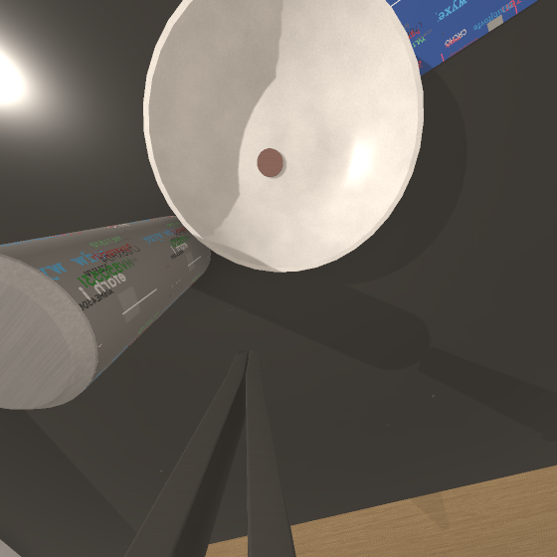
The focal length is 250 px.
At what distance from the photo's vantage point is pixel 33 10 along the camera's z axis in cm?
15.0

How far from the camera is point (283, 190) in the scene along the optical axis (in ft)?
0.581

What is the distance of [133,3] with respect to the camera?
148 millimetres

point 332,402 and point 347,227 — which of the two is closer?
point 347,227

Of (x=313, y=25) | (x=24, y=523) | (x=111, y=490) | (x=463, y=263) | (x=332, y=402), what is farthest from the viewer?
(x=24, y=523)

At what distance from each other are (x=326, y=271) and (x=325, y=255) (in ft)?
0.135

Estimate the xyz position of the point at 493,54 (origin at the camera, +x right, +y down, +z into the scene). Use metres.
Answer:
(0.135, -0.141, 0.154)

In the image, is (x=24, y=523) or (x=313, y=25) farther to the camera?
(x=24, y=523)

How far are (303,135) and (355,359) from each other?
190 mm

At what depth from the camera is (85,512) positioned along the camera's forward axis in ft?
0.993

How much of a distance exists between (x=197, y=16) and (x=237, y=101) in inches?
1.66

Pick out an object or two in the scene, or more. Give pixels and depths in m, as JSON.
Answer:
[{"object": "can", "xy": [86, 302], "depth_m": 0.072}, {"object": "bowl", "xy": [292, 104], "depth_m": 0.160}, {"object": "coin", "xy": [270, 162], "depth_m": 0.170}]

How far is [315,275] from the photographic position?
0.661 ft

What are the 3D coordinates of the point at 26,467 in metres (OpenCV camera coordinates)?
(-0.287, 0.215, 0.279)

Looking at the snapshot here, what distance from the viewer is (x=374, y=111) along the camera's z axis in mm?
150

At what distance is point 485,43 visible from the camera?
15.2cm

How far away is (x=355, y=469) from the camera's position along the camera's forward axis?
0.273 m

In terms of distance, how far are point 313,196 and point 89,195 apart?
6.61 inches
